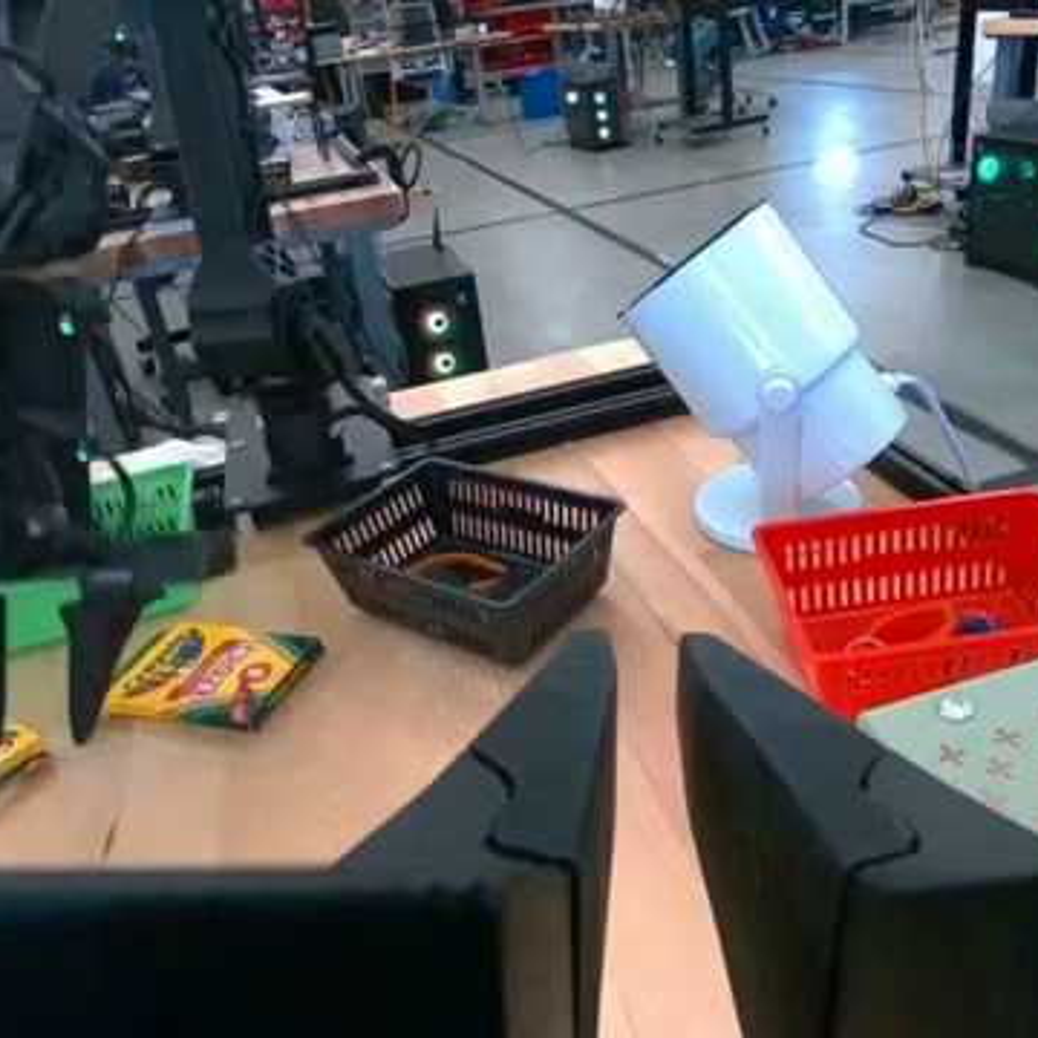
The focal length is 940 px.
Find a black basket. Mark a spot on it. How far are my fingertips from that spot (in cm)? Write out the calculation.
Where the fingertips would meet: at (658, 673), depth ≈ 10.9 cm
Black basket: at (445, 508), depth ≈ 60.9 cm
Forward = object depth - fingertip depth = 60.9 - 10.9 = 50.0 cm
Right of the fingertips ≈ -9.0 cm
Down from the fingertips ≈ -2.2 cm
Total distance = √(forward² + right² + down²) = √(50.0² + (-9.0)² + (-2.2)²) = 50.9 cm
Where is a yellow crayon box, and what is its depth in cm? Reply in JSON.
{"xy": [209, 676], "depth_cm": 50.6}
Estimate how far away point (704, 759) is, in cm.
9.3
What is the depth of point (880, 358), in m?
2.934
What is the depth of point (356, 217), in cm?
179.4
